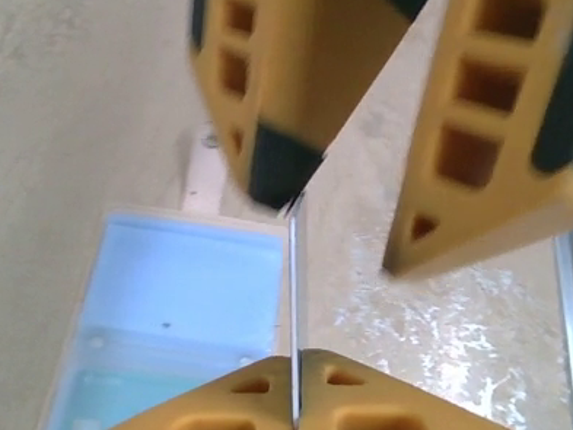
What's the camera's distance to the spot at pixel 373,249? Roughly is fine. Don't use digits. -> thirty-three centimetres
Which of the spot at pixel 435,120 or the spot at pixel 181,303 is the shorter distance from the camera? -> the spot at pixel 435,120
What's the z-distance of the spot at pixel 302,159 from the camera? Roughly is fine. Don't use digits. -> thirteen centimetres
From where this photo was taken, how far away is the spot at pixel 73,177? Roughly is fine. Don't use digits. -> thirty-three centimetres
Which one is more in the foreground, the spot at pixel 352,200 or the spot at pixel 264,127? -> the spot at pixel 264,127
